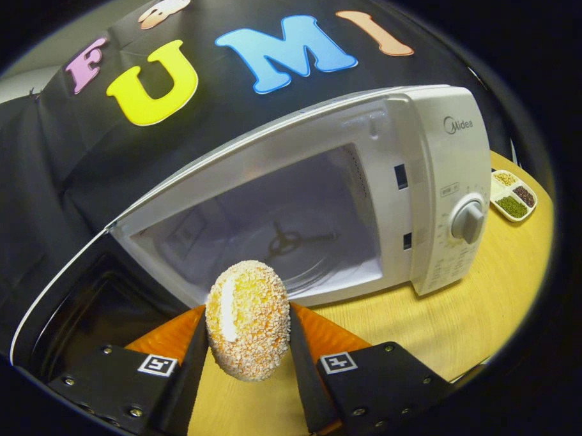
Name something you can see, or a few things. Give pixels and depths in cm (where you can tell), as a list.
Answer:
- wooden table (475, 307)
- crumb-coated bun (248, 320): 10.1 cm

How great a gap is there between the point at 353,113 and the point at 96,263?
0.922ft

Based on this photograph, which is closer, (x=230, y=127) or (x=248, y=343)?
(x=248, y=343)

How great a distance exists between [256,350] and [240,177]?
5.15 inches

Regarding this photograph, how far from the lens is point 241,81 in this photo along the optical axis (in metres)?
0.439

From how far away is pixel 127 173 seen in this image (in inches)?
20.00

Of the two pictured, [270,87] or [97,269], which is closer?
[97,269]

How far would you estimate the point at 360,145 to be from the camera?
0.437 ft

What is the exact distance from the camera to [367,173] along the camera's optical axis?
0.491ft

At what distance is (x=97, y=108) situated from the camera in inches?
15.12

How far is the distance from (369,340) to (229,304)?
0.198m

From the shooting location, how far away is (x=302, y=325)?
10.7 cm

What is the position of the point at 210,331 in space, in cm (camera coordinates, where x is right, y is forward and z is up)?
(-4.5, 10.1, -8.0)

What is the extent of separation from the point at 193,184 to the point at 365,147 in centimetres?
13.4

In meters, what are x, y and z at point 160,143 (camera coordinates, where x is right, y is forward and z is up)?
(-0.388, 0.500, 0.271)

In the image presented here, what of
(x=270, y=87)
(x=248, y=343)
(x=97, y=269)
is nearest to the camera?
(x=248, y=343)

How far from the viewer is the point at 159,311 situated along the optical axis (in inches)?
7.99

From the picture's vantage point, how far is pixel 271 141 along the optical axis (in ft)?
0.412
